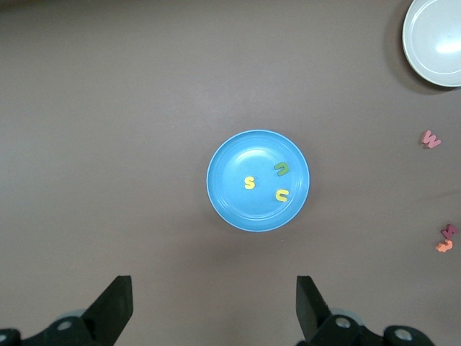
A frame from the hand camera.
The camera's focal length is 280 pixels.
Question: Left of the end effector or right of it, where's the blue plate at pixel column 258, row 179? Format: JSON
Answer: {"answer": "right"}

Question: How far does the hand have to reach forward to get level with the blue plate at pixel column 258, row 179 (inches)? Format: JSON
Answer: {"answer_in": 15.4}

